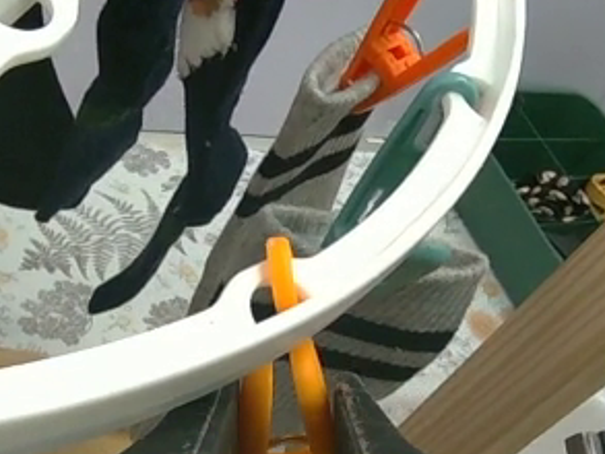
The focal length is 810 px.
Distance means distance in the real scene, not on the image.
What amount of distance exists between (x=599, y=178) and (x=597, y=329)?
69.1 cm

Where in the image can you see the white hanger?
(17, 397)

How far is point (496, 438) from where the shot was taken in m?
0.319

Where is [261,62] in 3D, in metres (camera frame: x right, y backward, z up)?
(-0.039, -0.780, 0.154)

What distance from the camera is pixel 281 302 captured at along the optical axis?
0.127 meters

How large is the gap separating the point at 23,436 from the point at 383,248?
0.233ft

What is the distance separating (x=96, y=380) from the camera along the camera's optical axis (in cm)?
10.0

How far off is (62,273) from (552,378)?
1.465 feet

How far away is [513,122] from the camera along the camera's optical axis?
3.100 feet

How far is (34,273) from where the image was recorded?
2.066 ft

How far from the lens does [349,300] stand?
0.442ft

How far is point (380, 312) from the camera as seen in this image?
0.198m

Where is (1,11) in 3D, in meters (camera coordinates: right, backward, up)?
(-0.048, -0.130, 0.034)

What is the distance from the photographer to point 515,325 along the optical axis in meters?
0.323

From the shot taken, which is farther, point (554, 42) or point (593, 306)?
point (554, 42)

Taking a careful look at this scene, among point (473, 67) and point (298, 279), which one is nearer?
point (298, 279)

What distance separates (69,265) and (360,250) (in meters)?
0.544
